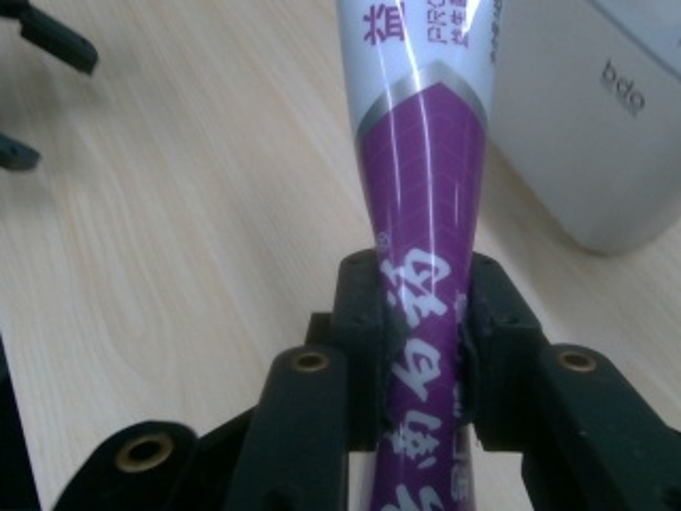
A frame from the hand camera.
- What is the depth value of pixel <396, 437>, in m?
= 0.076
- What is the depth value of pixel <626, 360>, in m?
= 0.210
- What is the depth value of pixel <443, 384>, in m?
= 0.077
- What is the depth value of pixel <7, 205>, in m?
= 0.285
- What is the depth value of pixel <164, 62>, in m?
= 0.325
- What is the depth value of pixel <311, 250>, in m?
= 0.252
